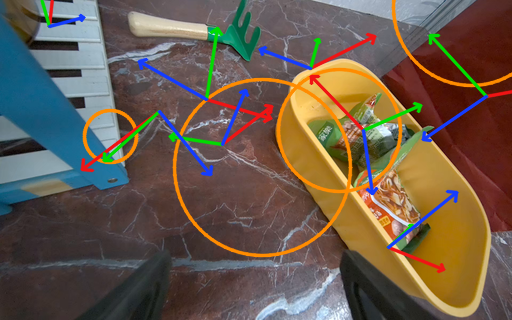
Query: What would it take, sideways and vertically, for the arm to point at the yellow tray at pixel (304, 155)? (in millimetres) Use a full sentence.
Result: Pointing the fingers straight at the yellow tray at pixel (304, 155) calls for a shift of 49 millimeters right and 11 millimeters up.
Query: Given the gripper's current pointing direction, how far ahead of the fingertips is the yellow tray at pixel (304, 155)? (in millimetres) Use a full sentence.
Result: Looking down the gripper's axis, the fingertips are behind the yellow tray at pixel (304, 155) by 98 millimeters.
